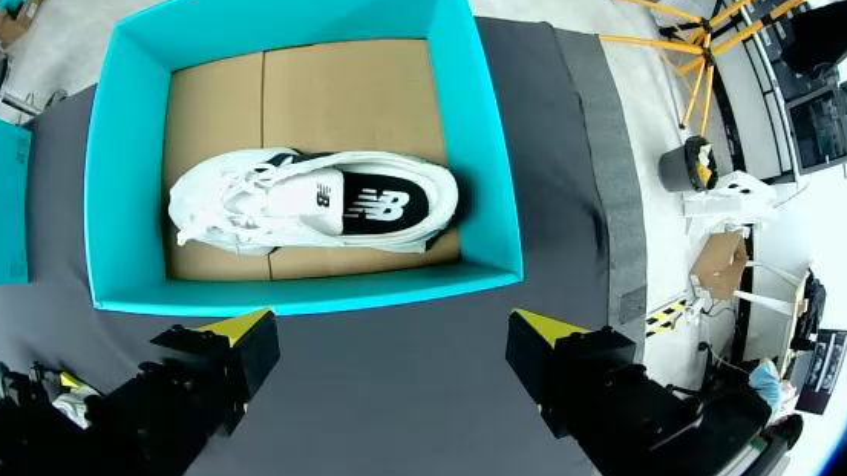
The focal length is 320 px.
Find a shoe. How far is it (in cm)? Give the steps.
Position in the image: (245, 202)
Endpoints: (313, 155), (313, 245)
Apparent size = 245 − 155 = 90 px
Physical size ≈ 7.3 cm
Depth = focal length × physical size ÷ apparent size = 320 × 7.3 ÷ 90 = 26.0 cm
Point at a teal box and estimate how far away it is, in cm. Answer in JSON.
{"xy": [348, 0], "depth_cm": 29.1}
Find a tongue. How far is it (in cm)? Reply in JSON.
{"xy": [311, 196], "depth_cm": 25.6}
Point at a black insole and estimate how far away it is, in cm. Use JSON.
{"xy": [382, 204], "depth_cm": 30.2}
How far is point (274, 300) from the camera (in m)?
0.22
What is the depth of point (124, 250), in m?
0.24
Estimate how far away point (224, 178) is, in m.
0.26
